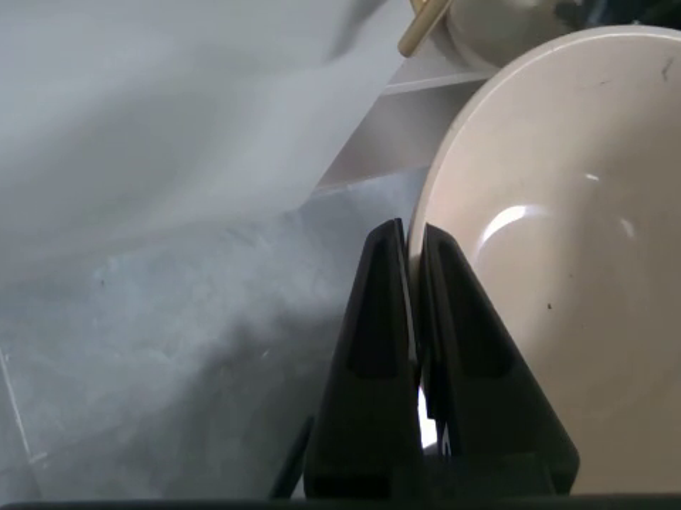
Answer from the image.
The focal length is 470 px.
The extra depth of the spot at 246,82 over the spot at 477,361 is 6.9 inches.
As for the spot at 30,40 and the spot at 295,434, the farther away is the spot at 295,434.
Of the spot at 532,342 and the spot at 84,282, the one nearer the lens is the spot at 532,342.
The distance from the camera to the spot at 51,291 is 25.9 inches.
